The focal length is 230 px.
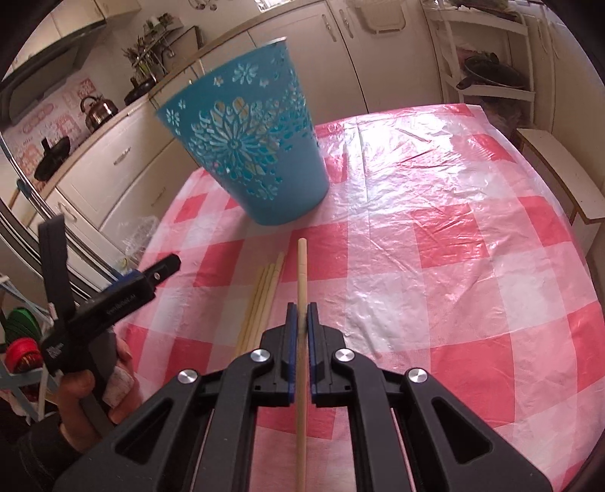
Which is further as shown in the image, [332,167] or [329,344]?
[332,167]

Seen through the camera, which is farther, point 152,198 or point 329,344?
point 152,198

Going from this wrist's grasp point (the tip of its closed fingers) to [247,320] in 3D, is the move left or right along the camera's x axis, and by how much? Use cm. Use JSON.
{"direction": "left", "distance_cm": 4.5}

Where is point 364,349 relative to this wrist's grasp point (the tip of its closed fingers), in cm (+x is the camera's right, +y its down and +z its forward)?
(3.7, 2.3, 0.3)

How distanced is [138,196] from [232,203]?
1.079 meters

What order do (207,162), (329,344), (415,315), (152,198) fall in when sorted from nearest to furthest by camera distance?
1. (329,344)
2. (415,315)
3. (207,162)
4. (152,198)

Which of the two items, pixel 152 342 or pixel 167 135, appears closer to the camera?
pixel 152 342

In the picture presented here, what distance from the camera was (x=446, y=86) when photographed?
0.630 metres

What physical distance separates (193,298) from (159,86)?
1.403m

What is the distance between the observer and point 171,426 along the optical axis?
4.2 cm

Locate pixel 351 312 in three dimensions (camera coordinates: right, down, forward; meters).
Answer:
(0.033, 0.040, 0.152)

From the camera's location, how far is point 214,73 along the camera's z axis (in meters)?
0.106

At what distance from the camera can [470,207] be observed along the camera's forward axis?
0.156 meters

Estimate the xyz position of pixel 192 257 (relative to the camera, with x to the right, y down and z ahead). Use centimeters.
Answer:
(-13.3, 0.5, 26.0)

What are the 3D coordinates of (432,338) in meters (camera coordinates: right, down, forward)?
(0.078, 0.051, 0.118)

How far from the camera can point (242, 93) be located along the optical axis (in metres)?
0.124

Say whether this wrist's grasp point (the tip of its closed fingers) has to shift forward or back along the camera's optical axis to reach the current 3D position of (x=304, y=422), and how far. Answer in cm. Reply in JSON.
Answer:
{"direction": "back", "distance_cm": 3.2}

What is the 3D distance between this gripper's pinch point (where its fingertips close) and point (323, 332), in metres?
0.035

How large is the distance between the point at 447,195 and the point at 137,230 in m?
1.185

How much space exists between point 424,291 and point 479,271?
0.147ft

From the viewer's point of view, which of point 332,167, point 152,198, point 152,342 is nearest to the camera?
point 152,342

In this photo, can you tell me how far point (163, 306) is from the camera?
9.04 inches

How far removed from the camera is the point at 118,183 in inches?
34.22

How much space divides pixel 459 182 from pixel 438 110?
171 mm

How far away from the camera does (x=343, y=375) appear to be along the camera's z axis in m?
0.073

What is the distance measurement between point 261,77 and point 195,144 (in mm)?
74

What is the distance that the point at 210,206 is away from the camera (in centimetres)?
31.4
